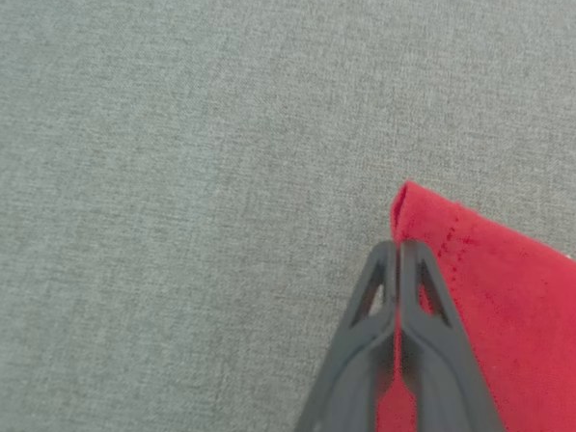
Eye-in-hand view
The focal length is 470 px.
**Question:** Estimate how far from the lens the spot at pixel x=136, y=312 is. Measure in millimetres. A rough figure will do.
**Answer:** 151

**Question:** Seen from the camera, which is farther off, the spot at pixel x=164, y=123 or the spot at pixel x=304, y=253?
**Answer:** spot at pixel x=164, y=123

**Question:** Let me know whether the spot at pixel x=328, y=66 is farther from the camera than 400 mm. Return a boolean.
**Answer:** False

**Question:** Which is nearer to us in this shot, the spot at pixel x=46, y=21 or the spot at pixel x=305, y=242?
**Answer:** spot at pixel x=305, y=242

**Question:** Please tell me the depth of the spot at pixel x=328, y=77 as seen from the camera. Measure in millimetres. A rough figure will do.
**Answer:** 171

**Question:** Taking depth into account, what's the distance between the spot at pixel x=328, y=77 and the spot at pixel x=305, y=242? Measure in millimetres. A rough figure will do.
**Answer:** 63

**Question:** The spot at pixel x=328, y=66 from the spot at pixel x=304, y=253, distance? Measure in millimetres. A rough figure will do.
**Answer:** 72

